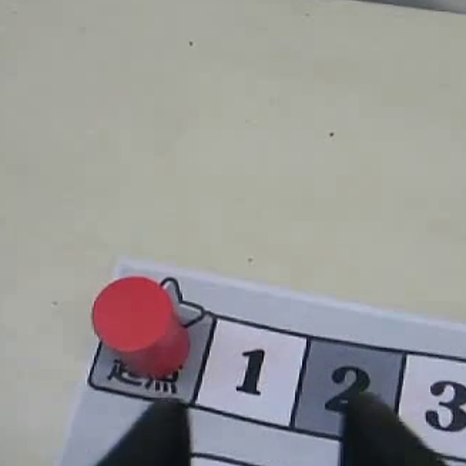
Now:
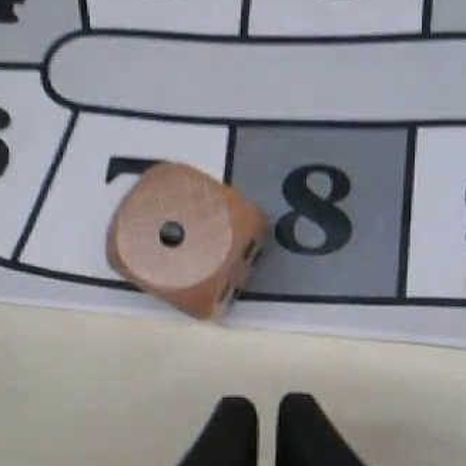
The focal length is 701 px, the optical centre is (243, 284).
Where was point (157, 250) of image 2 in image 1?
out of view
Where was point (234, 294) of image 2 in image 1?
out of view
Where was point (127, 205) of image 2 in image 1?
out of view
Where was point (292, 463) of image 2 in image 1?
on the gripper
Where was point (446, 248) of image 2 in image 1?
out of view
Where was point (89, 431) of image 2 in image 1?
out of view
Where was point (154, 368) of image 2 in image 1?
out of view
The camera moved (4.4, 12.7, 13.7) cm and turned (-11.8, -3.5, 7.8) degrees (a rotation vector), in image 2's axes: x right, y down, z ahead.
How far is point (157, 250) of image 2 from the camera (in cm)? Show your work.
Match in image 1: out of view, so can't triangulate
Depth ≈ 14.9 cm
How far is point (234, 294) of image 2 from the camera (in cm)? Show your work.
Match in image 1: out of view, so can't triangulate
Depth ≈ 16.6 cm
